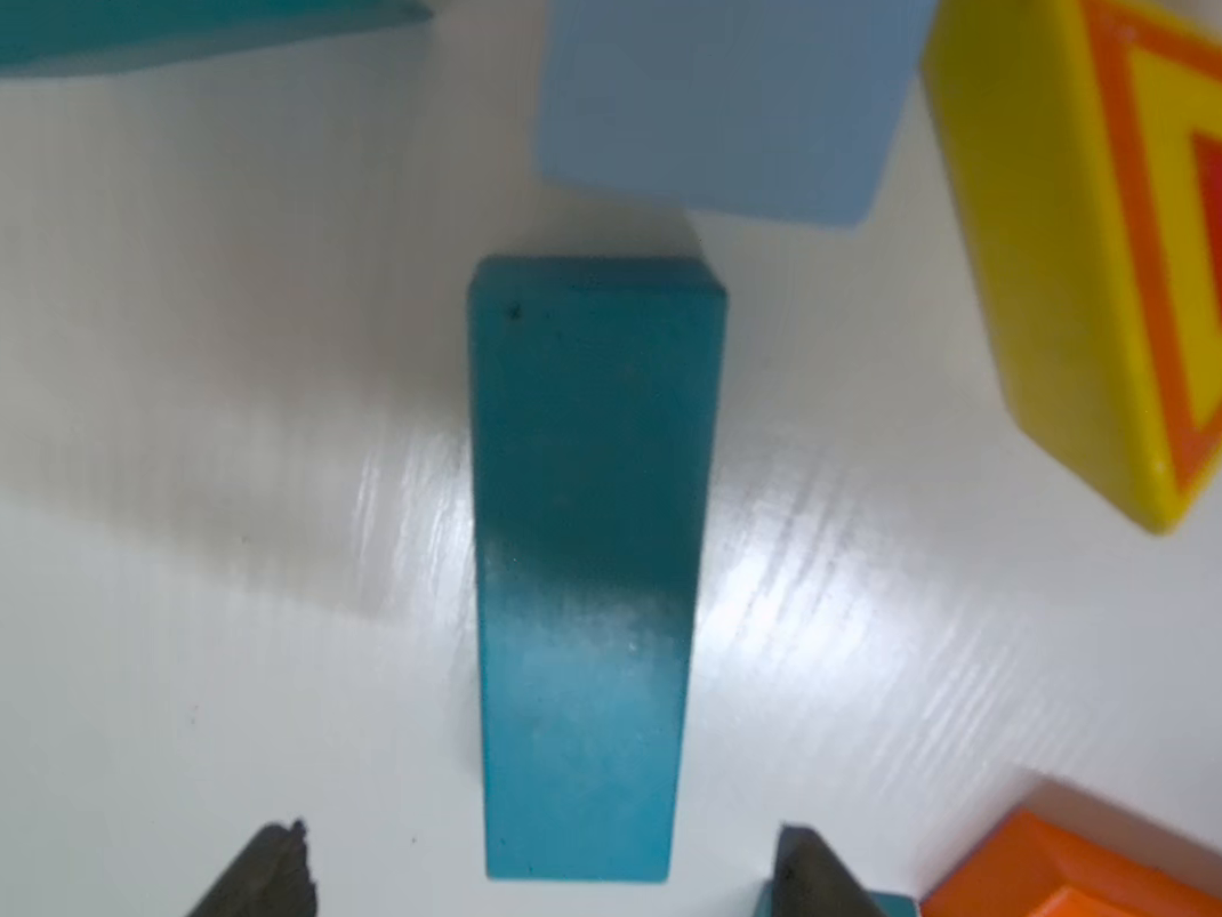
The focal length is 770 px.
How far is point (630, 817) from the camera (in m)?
0.113
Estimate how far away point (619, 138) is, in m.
0.063
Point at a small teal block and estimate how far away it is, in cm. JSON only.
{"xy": [599, 338], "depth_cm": 8.6}
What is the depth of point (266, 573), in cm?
11.6
